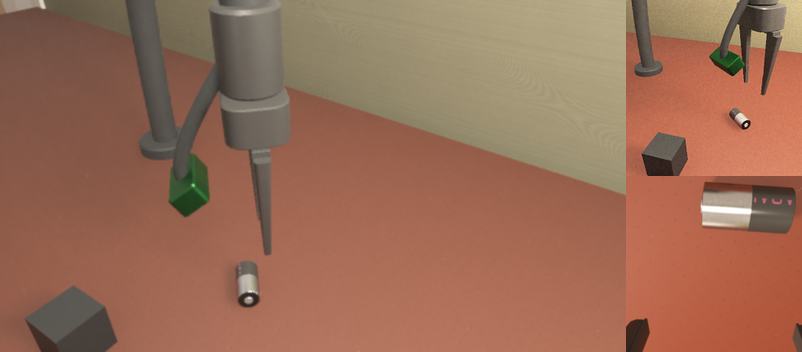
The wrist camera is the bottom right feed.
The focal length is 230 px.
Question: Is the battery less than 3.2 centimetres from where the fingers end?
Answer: nope

